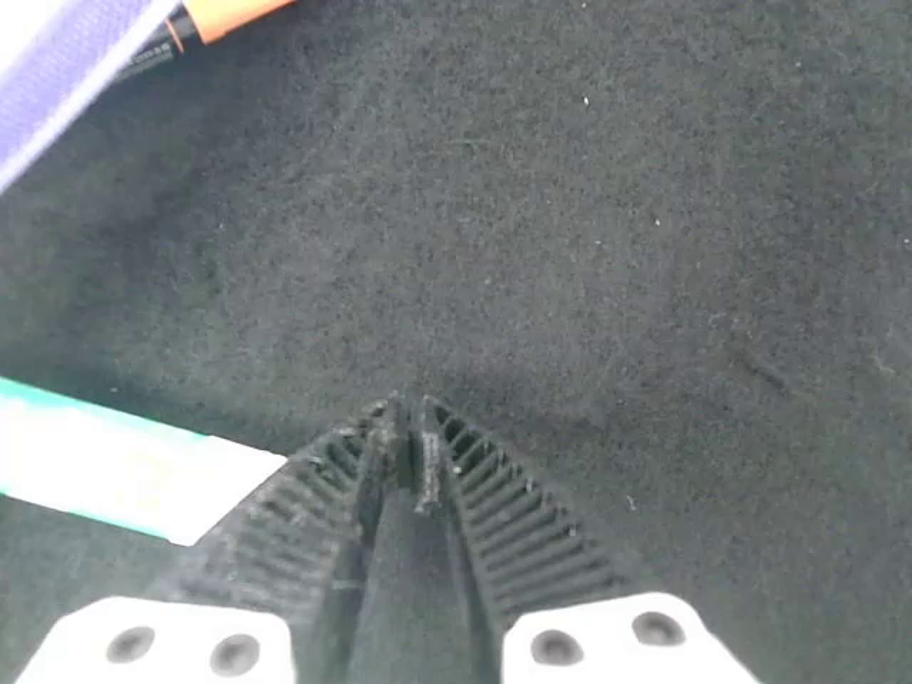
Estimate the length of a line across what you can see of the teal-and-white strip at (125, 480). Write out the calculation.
Real size ≈ 2.2 cm
Endpoints: (114, 523), (143, 418)
Apparent size = sqrt((143 - 114)^2 + (523 - 418)^2) = 109 px
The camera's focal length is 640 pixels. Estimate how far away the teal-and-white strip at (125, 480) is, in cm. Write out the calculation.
Distance = focal length * real size / apparent size = 640 * 2.2 / 109 = 12.9 cm
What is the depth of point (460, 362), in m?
0.144
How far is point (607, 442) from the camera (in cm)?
14.6
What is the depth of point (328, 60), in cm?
14.5
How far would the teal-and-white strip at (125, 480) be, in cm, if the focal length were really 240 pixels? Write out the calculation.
Distance = focal length * real size / apparent size = 240 * 2.2 / 109 = 4.8 cm
